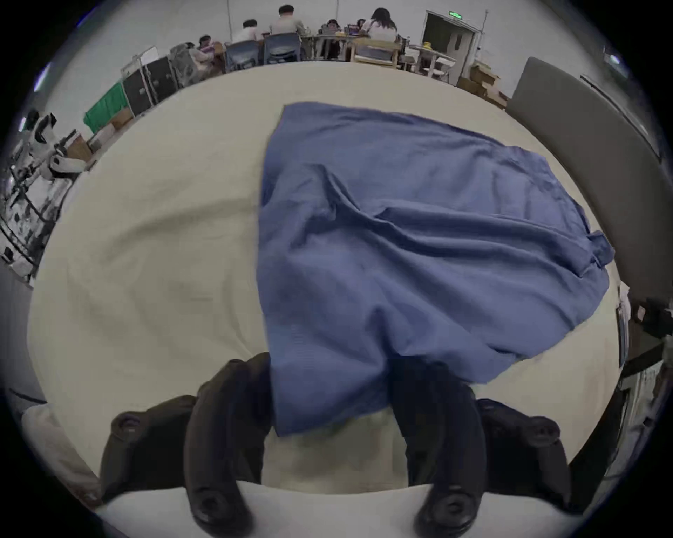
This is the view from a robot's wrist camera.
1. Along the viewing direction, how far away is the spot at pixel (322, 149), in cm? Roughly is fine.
Looks like 20 cm.
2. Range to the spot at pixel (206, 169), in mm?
179 mm from the camera.
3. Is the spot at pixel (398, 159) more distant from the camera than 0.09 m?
Yes.
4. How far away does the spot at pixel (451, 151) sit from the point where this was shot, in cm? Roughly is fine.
Approximately 23 cm.
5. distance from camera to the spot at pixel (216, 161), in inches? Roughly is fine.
The depth is 7 in.
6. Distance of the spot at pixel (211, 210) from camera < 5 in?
No.
